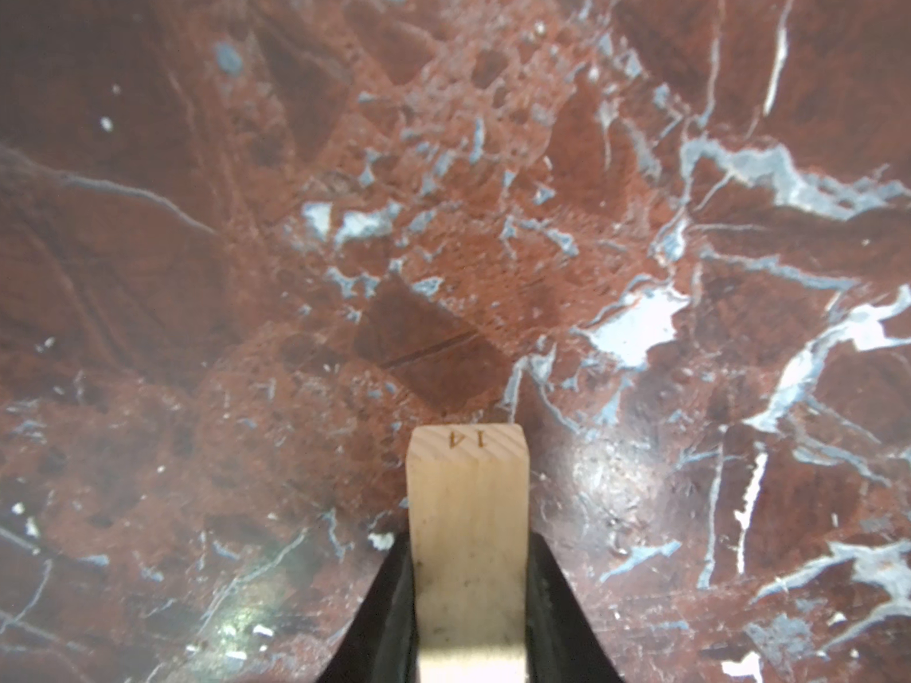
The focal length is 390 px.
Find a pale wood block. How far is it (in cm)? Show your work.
Pixel: (464, 462)
Opposite edges: (412, 553), (527, 553)
Size in the image = 527 - 412 = 115 px
True size ≈ 2.4 cm
Distance = focal length · true size / size in the image = 390 · 2.4 / 115 = 8.1 cm
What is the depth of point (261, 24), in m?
0.071
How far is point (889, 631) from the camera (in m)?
0.107
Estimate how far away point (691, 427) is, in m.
0.092
